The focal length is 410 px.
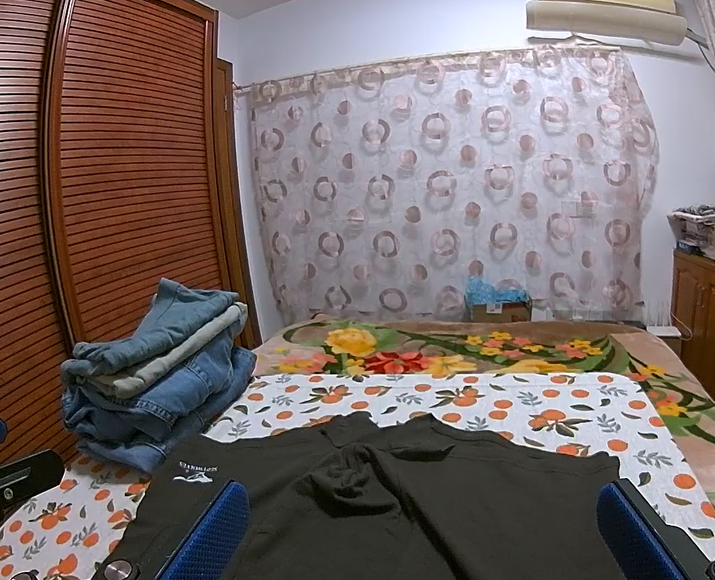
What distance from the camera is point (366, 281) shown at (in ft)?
7.791

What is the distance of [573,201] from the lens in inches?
75.29

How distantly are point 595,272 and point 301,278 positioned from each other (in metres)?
1.638

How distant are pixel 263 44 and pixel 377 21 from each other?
74.9 cm

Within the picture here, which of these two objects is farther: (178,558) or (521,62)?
(521,62)

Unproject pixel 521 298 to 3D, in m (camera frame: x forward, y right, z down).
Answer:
(1.956, 0.794, 0.027)

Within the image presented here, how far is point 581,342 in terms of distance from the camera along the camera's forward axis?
1.256 metres

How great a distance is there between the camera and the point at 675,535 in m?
0.062

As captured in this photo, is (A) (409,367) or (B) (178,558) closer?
(B) (178,558)

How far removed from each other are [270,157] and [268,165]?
51 mm

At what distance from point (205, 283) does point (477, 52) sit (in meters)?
1.751

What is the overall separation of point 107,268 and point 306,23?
2.039 metres

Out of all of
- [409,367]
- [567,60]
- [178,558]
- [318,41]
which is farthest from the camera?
[318,41]

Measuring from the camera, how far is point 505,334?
1.391 metres

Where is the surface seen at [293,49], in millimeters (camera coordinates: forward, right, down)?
(2296, -438, -1501)

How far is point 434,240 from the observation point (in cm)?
220.6

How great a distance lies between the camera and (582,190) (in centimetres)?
188.1

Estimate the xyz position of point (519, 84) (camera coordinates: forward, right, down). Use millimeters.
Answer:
(1900, 772, -1109)

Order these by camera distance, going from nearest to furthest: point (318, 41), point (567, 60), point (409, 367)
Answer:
point (409, 367) → point (567, 60) → point (318, 41)

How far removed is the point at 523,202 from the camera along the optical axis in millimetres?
2016

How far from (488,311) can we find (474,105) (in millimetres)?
1083

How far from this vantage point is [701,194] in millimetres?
1641

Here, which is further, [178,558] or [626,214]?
[626,214]
